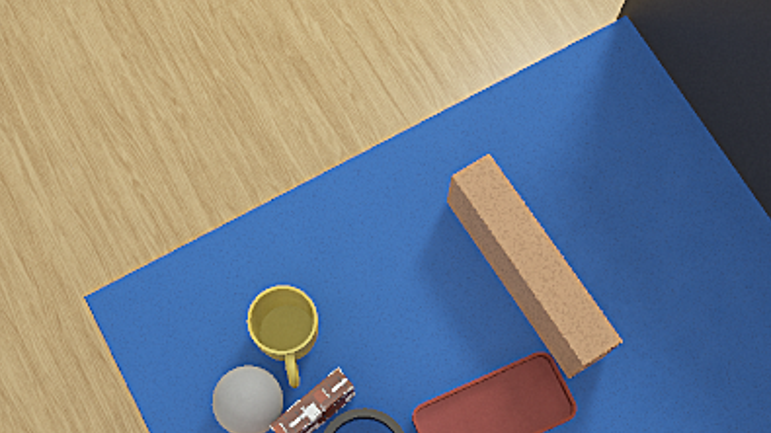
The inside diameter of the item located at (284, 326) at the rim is 6.5 centimetres.
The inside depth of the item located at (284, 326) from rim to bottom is 5.8 centimetres.
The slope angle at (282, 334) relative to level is 0°.
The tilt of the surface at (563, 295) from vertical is 90°.
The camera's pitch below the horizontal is 71°.
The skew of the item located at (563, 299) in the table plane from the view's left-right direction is 58°.
